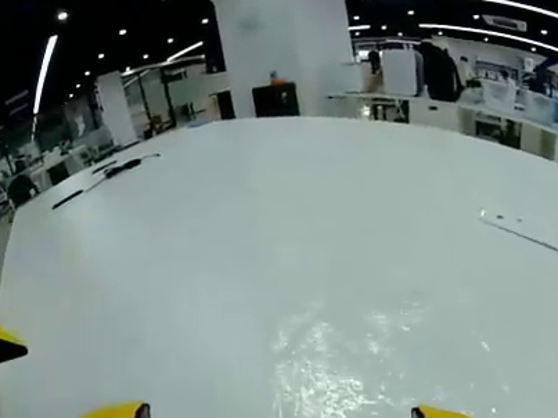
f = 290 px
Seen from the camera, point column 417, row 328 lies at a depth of 20.2 cm.
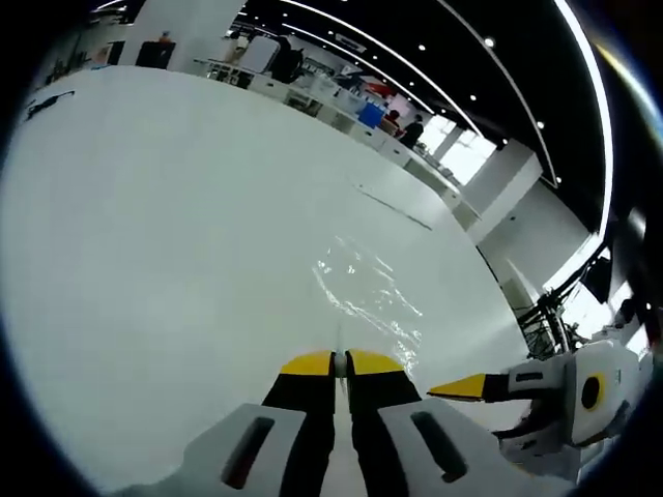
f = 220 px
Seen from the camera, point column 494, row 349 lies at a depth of 38.0 cm.
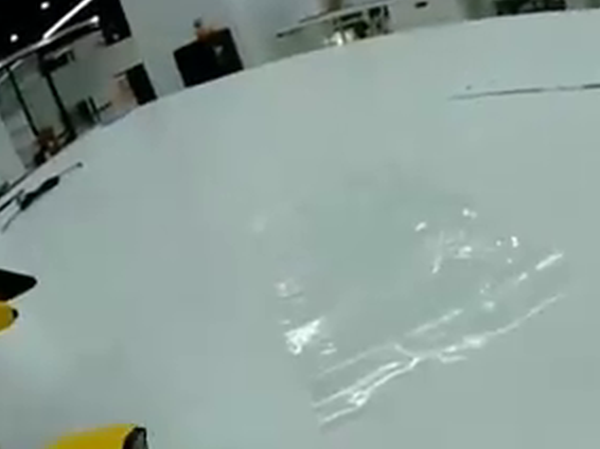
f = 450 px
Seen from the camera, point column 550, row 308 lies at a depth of 20.6 cm.
